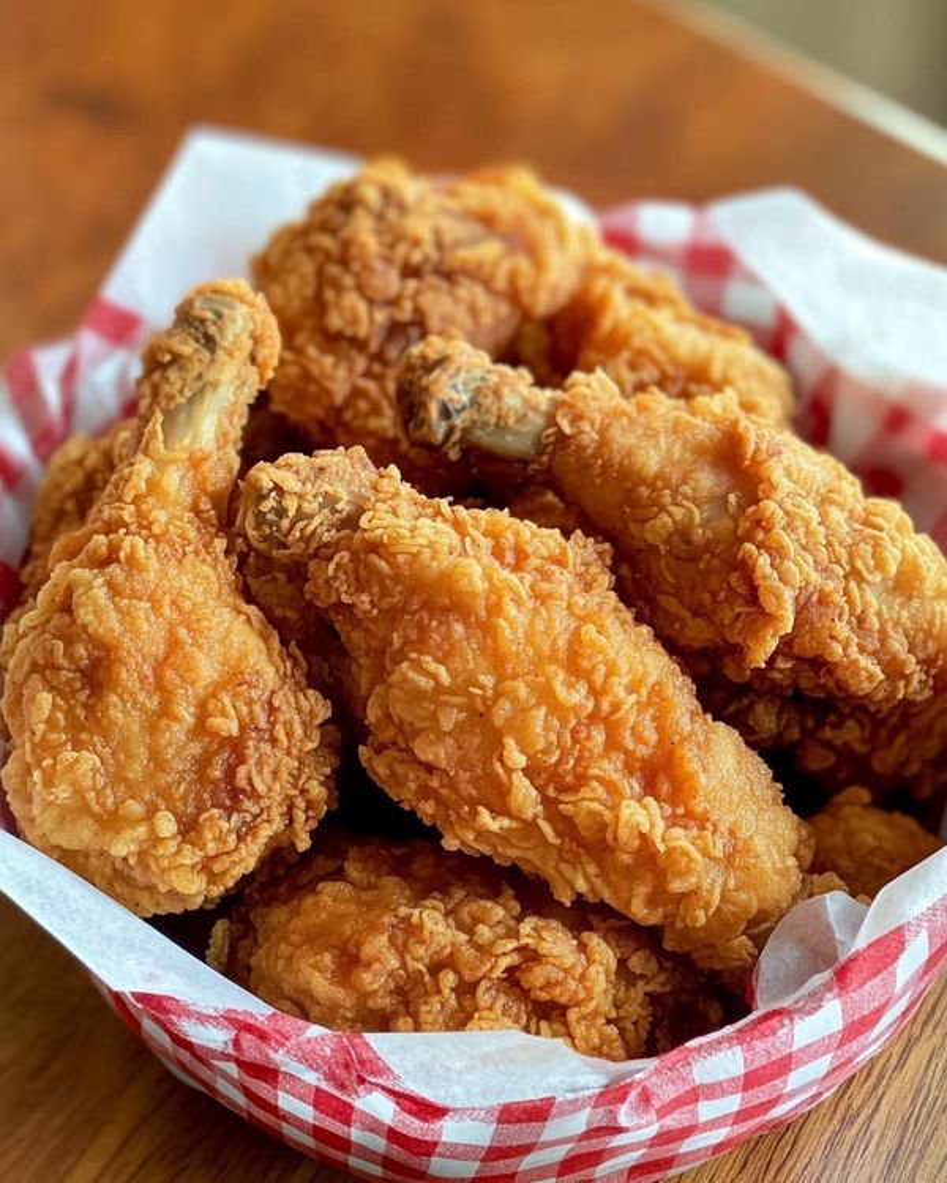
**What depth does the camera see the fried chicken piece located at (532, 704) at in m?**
0.369

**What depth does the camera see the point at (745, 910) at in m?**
0.378

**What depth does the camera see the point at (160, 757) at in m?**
0.371

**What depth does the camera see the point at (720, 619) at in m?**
0.390

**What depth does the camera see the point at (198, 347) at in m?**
0.397

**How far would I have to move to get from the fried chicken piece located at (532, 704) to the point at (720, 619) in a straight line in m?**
0.042

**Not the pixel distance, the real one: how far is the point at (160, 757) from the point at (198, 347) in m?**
0.077

